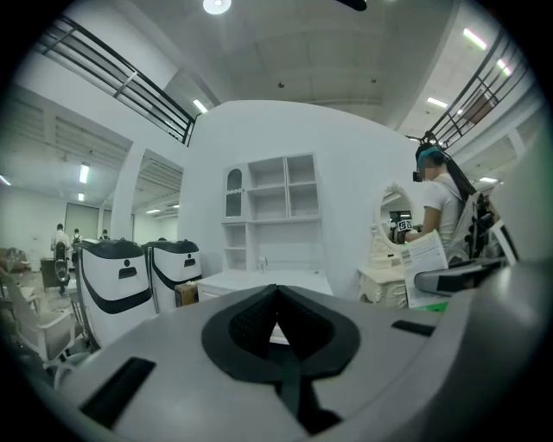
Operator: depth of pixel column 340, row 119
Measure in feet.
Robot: Around 4.6 ft.
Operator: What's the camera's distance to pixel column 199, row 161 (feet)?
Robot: Around 6.4 ft.
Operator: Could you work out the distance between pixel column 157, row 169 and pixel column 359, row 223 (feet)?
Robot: Around 12.0 ft.
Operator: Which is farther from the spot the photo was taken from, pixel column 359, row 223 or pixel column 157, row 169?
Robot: Pixel column 157, row 169.
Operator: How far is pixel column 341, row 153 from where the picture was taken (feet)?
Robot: Around 4.5 ft.
